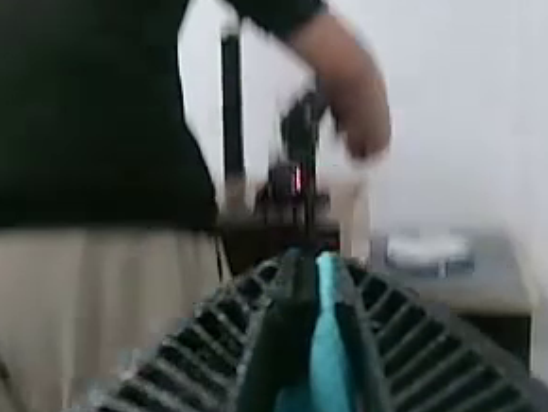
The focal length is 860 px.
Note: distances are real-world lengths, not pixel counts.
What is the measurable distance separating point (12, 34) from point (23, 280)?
0.200 meters

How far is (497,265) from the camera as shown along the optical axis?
135.9cm

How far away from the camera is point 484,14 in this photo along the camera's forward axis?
1517 millimetres

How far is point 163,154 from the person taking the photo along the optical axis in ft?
2.542

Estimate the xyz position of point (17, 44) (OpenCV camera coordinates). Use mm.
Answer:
(-208, -133, 724)

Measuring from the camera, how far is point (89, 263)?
2.421 ft

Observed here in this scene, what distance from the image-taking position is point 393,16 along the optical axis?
1.559m

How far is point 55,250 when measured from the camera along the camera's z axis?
2.408 ft

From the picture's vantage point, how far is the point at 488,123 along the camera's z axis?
1550 millimetres

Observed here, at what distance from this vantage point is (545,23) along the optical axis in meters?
1.377

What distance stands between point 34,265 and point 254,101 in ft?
3.224

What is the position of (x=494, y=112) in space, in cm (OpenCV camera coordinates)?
(40.5, -17.1, 154.4)

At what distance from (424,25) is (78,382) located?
103.2 cm

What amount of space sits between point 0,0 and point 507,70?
102.9cm

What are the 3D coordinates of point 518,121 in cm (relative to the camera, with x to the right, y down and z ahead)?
(44.8, -15.2, 153.4)

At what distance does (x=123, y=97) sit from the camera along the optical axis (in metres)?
0.748
